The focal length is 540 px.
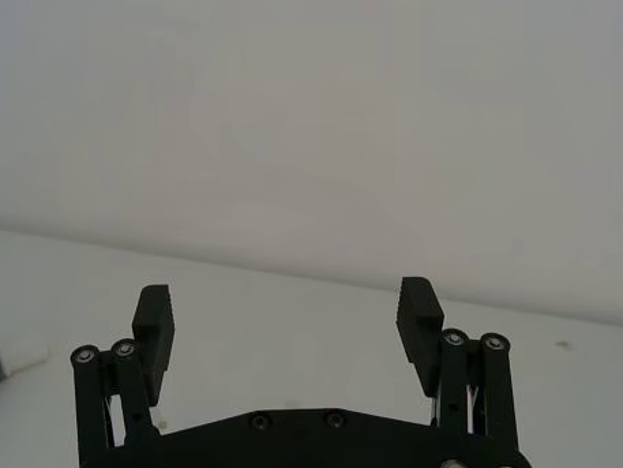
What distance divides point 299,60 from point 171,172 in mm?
149

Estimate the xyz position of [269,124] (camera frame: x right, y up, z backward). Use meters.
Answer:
(-0.034, 0.086, -0.421)

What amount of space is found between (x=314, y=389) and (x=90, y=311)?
18.0 cm

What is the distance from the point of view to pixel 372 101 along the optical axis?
1.315 feet

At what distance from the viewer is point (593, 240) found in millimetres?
424

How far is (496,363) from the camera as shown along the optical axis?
14.8cm

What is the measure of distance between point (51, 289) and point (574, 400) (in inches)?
15.19

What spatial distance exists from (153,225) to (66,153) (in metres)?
0.10

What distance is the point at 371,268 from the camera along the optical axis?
18.31 inches

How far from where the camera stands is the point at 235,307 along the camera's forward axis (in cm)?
41.0

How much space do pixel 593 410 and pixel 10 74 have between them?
508mm

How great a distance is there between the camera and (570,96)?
0.38 metres

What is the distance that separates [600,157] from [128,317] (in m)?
0.36

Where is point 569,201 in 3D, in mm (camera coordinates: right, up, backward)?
(191, 24, -414)

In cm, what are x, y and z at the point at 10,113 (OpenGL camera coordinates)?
(-26.8, 10.7, -45.2)

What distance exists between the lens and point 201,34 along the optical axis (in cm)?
39.1

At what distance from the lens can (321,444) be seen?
0.362 ft

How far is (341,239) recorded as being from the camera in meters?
0.46
